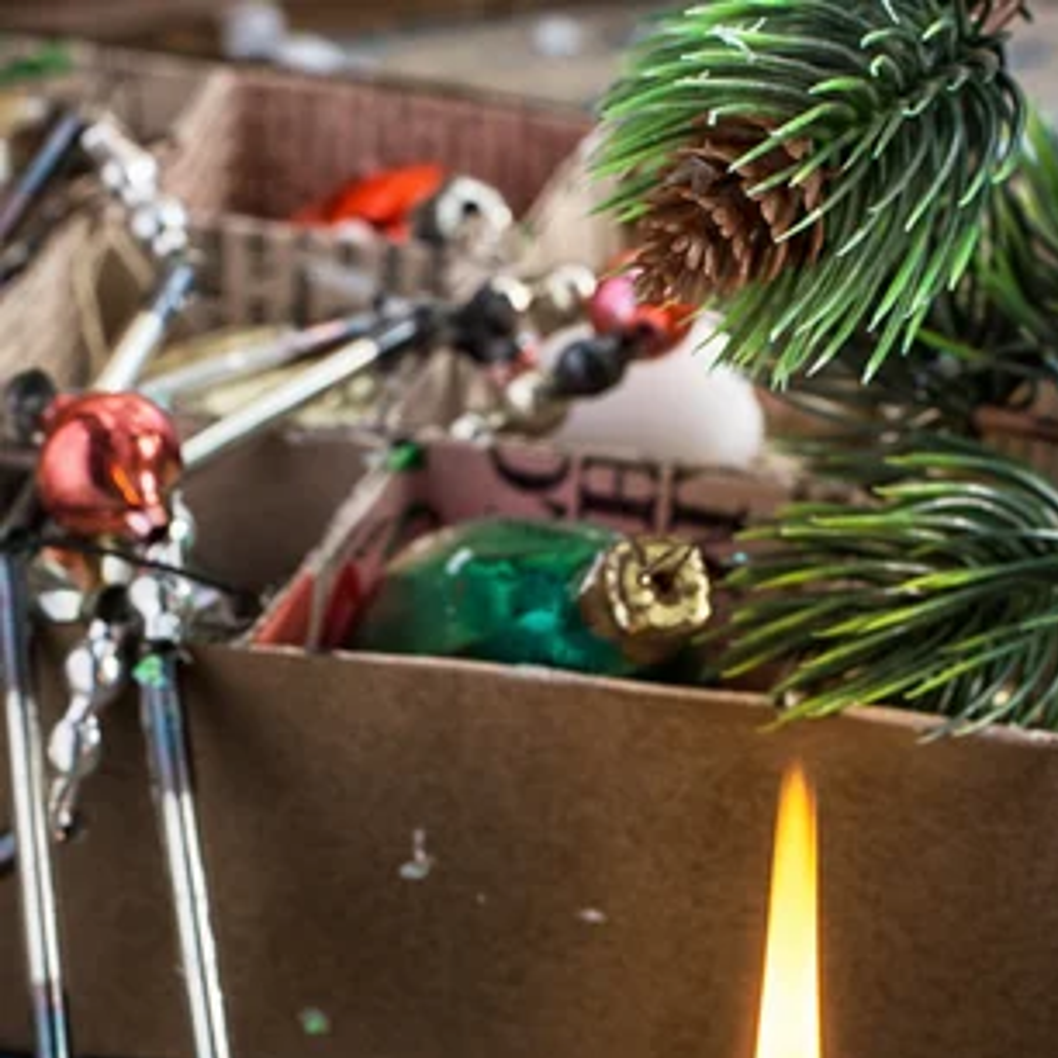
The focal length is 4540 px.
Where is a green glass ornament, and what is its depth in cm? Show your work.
Location: (541, 596)
Edges: (371, 599), (710, 596)
Apparent size = sqrt((710 - 371)^2 + (599 - 596)^2) = 339 px
Physical size ≈ 3.7 cm
Distance from the camera = focal length * physical size / apparent size = 4540 * 3.7 / 339 = 49.6 cm
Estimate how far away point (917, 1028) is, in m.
0.501
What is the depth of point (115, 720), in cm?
50.6
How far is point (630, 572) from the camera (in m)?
0.489
